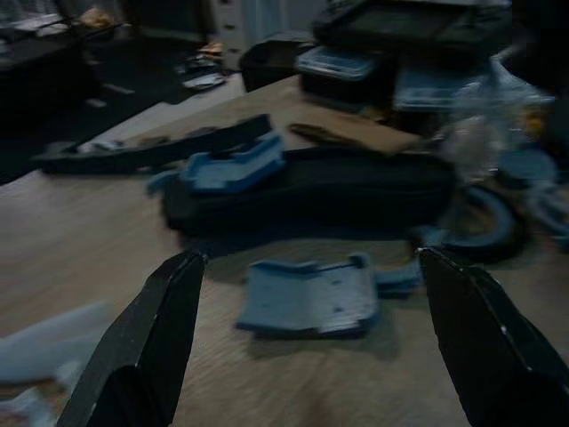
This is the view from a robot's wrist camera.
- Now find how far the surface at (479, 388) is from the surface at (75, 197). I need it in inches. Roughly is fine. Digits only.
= 15
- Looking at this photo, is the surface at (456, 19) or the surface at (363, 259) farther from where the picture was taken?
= surface at (456, 19)
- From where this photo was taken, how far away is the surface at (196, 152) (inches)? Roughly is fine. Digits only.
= 13
